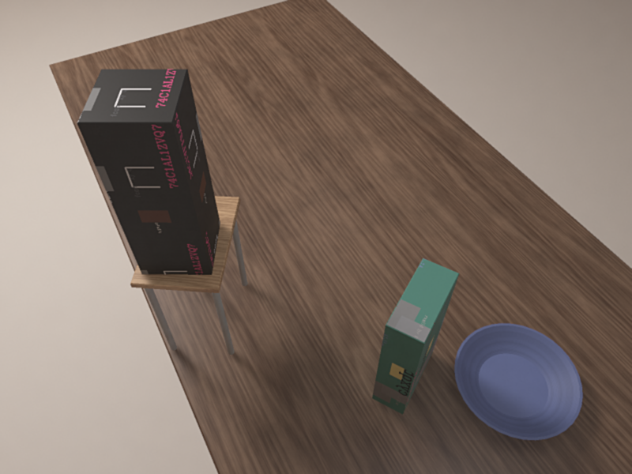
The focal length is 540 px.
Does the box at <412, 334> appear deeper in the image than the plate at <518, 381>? No
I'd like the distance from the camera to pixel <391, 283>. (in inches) 29.8
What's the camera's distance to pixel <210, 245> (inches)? 22.0
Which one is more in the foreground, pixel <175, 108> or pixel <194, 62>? pixel <175, 108>
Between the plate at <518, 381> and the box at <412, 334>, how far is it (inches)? 9.1
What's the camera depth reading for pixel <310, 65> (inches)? 43.1
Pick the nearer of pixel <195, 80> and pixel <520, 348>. pixel <520, 348>
